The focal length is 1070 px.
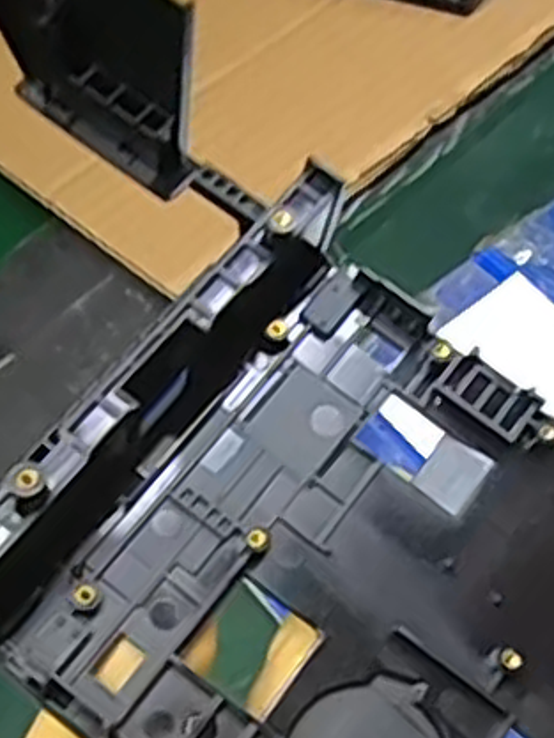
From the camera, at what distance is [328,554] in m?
0.14

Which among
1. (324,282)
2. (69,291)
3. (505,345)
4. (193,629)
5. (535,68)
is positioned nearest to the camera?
(193,629)

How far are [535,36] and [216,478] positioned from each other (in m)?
0.31

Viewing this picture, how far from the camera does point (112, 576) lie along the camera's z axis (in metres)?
0.14

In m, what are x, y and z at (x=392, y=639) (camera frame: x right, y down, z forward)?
(0.015, 0.036, 0.141)

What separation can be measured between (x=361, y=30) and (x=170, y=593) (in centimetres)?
33.8

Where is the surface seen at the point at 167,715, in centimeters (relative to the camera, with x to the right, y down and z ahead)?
(-1.4, 4.3, 13.3)

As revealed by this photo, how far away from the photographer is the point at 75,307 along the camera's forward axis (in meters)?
0.36

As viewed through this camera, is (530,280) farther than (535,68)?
No

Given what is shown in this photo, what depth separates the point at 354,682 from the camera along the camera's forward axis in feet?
0.45

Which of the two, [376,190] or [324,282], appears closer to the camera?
[324,282]

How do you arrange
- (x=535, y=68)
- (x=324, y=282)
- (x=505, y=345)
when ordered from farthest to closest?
(x=535, y=68) > (x=505, y=345) > (x=324, y=282)

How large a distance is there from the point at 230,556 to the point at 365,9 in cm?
33.9

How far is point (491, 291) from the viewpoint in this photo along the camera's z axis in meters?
0.34

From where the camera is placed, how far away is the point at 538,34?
40.7 centimetres

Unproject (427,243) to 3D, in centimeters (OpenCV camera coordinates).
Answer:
(5.1, -4.2, 36.0)

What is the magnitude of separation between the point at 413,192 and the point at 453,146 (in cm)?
2.7

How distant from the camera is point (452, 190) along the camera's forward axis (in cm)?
37.7

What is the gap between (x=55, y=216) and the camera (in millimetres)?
388

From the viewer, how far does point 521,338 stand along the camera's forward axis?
0.33 metres

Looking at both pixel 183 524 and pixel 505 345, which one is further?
pixel 505 345

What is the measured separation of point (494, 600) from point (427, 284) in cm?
21.0
